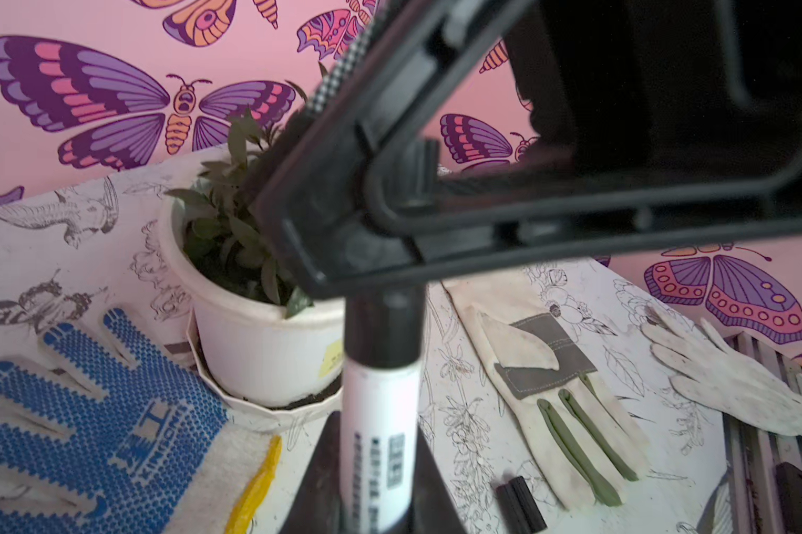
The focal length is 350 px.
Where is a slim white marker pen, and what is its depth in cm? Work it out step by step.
Location: (374, 499)
Edges: (342, 409), (417, 413)
Span in the image = sqrt((417 - 342)^2 + (413 - 409)^2) = 75 px
Physical span ≈ 1.3 cm
Depth = focal length * physical span / span in the image = 350 * 1.3 / 75 = 6.1 cm
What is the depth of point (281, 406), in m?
0.286
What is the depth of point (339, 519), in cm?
6.4
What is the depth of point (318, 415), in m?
0.294
